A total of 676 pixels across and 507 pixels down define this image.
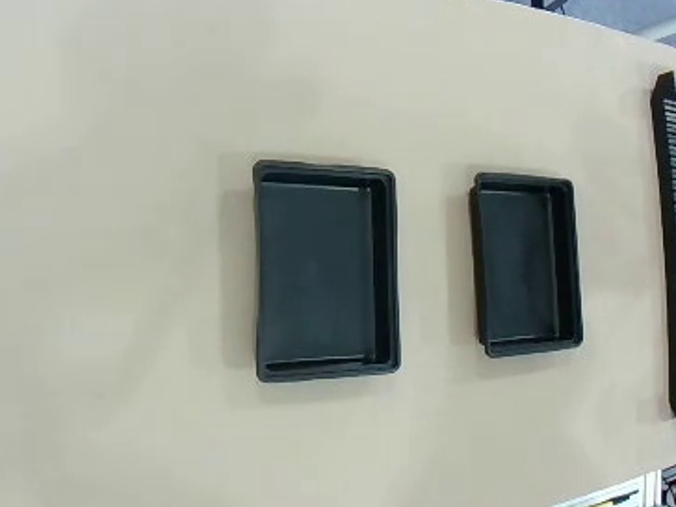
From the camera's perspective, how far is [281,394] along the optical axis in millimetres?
594

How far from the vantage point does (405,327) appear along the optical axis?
0.652m

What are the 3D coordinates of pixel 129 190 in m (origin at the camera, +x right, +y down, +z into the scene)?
(-0.178, -0.056, 0.552)

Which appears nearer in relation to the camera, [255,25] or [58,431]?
[58,431]

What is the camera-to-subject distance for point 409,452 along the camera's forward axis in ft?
2.110

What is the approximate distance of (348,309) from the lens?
0.627m

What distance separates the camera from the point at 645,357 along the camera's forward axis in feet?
2.607

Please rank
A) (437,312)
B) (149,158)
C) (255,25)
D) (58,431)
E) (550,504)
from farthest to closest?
(550,504) > (437,312) > (255,25) > (149,158) > (58,431)

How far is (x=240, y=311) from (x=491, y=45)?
1.344 feet

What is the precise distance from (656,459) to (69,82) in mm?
822

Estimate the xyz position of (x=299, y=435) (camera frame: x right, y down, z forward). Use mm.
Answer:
(-36, 166, 598)

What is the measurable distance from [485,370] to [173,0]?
1.587 ft

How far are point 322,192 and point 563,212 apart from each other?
0.285 metres

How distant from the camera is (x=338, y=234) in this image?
2.062 feet

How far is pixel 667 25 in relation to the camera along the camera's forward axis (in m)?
1.182

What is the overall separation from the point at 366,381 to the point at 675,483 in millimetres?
1819

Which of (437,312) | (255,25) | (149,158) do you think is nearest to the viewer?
(149,158)

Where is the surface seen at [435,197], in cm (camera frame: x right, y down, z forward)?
(9.9, -5.8, 67.8)

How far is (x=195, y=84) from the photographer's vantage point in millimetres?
583

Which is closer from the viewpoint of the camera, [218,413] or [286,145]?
[218,413]

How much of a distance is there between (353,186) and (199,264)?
16.4 centimetres

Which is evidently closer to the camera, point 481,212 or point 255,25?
point 255,25

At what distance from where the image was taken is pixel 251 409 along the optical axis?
0.581m
